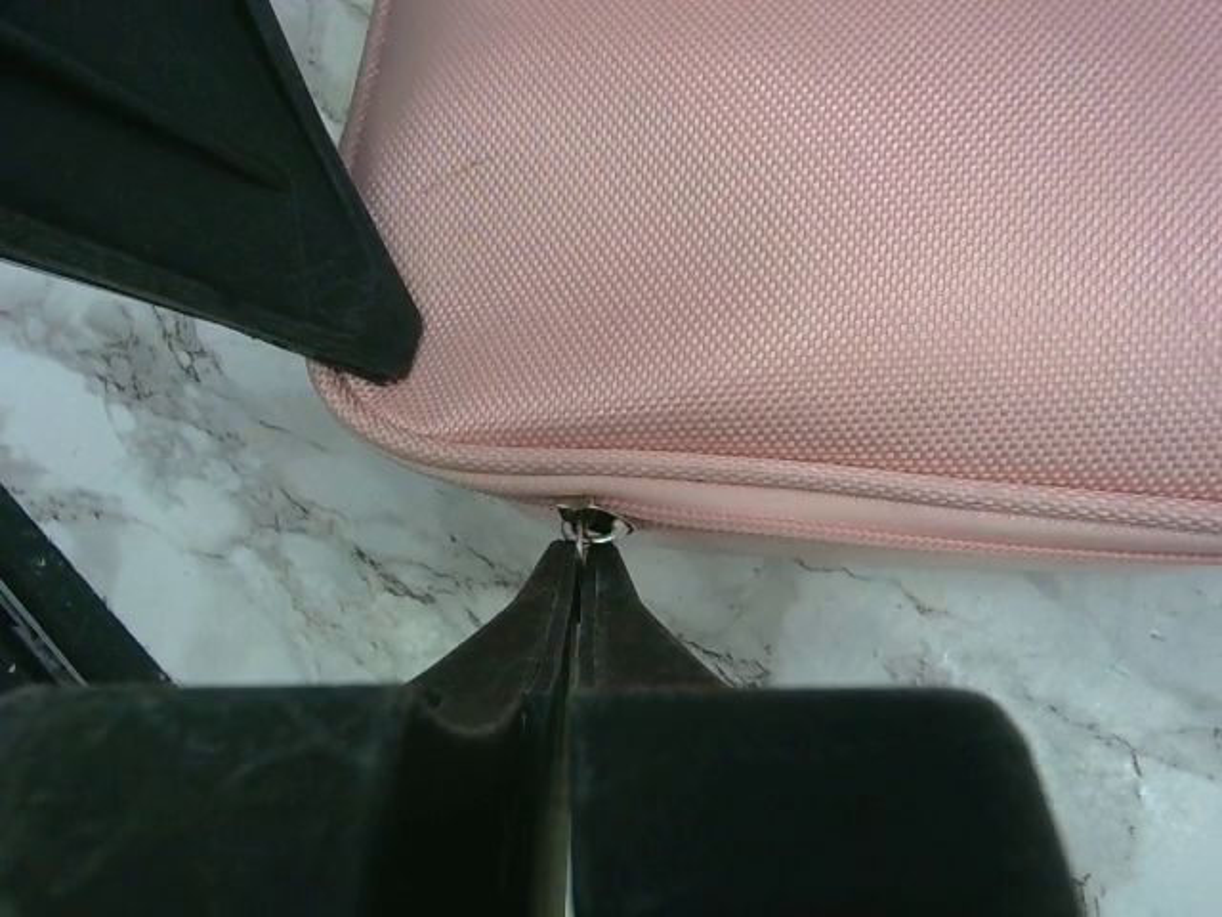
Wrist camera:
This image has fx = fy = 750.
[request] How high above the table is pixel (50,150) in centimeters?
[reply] 13.6
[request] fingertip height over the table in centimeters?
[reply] 6.3
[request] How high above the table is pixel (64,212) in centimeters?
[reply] 13.2
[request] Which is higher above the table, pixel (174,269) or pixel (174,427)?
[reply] pixel (174,269)
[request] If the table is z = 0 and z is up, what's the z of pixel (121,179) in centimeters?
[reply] 12.9
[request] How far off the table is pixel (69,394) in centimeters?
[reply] 0.0
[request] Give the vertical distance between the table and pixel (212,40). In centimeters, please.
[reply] 12.8
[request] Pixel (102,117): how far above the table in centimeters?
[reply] 13.3
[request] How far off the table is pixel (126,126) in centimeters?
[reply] 13.1
